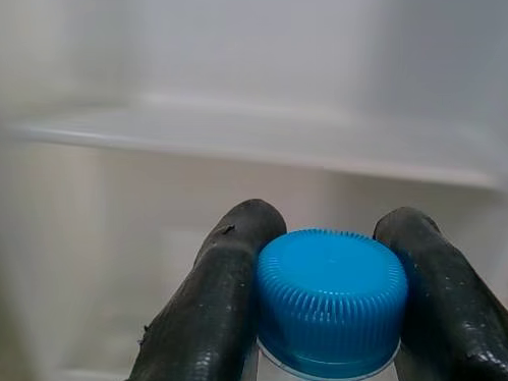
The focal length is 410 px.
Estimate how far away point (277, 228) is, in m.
0.093
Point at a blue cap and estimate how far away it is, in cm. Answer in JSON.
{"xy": [330, 286], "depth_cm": 6.9}
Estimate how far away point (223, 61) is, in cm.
28.8
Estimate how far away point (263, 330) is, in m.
0.073
